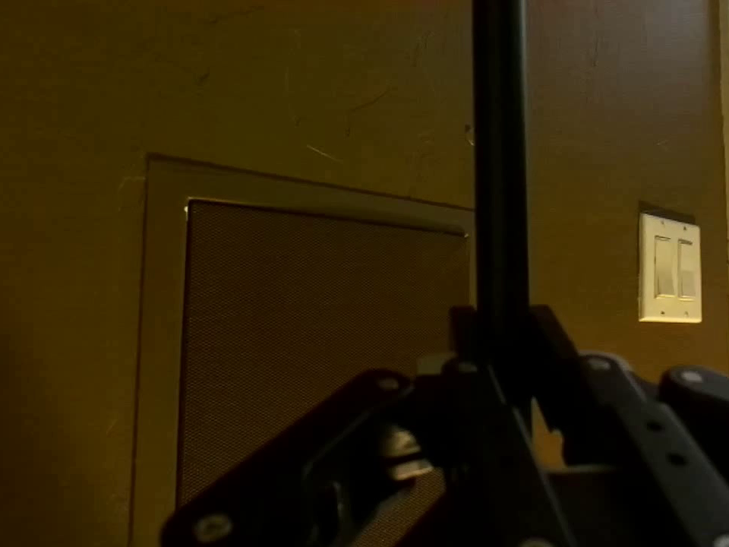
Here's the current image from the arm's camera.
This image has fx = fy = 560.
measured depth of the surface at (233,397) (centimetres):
34
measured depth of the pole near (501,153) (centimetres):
15
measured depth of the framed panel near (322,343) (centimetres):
37
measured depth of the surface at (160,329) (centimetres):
32
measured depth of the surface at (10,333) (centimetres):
28
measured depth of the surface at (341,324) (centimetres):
38
